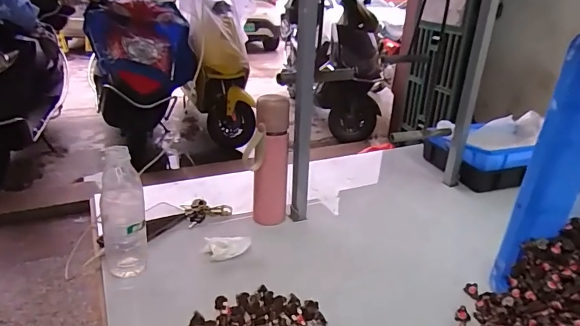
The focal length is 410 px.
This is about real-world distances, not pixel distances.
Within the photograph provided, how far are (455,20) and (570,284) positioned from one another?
2171mm

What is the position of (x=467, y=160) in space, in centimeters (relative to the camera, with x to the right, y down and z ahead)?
(43.0, -0.6, 100.3)

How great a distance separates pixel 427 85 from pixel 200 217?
2.093m

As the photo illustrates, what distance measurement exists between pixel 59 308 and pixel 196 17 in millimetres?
1947

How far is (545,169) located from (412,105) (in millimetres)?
2240

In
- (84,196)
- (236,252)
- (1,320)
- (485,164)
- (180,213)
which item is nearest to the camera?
(236,252)

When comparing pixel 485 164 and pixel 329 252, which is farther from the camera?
pixel 485 164

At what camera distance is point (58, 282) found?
169.8cm

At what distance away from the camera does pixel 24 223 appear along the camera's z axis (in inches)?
78.24

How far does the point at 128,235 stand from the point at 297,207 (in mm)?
333

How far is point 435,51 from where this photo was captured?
8.244 ft

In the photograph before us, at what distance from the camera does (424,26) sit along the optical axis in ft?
7.995

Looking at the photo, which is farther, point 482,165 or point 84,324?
point 84,324

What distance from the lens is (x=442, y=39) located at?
2390 millimetres

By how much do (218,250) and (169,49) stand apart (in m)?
2.278

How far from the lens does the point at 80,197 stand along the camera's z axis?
7.616 ft

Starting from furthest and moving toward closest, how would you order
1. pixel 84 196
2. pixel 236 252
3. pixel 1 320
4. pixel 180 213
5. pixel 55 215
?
pixel 84 196
pixel 55 215
pixel 1 320
pixel 180 213
pixel 236 252

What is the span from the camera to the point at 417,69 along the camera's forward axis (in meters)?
2.581

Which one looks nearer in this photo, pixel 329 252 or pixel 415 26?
pixel 329 252

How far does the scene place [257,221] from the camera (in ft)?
2.767

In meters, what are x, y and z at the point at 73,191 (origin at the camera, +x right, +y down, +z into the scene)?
(-1.264, 0.165, 2.421)

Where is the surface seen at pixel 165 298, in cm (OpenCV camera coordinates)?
(-19.9, 21.6, 66.0)

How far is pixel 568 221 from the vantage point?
65.5 cm
